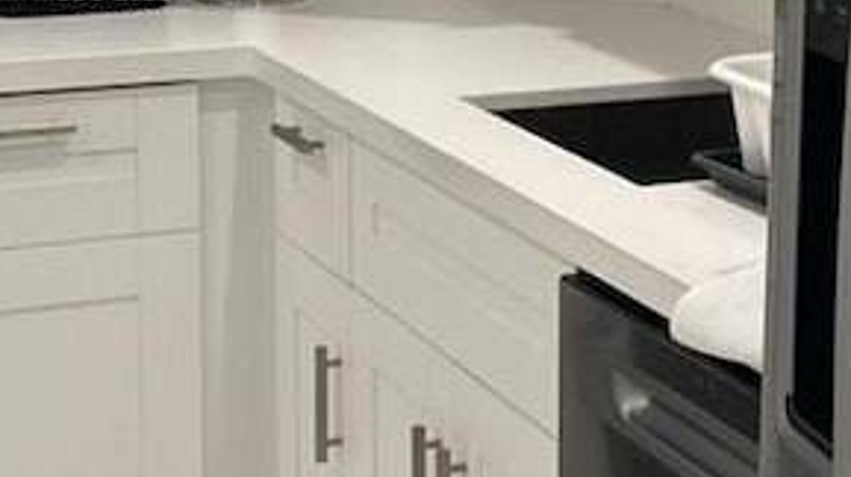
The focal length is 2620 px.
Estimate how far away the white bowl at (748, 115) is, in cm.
245.5
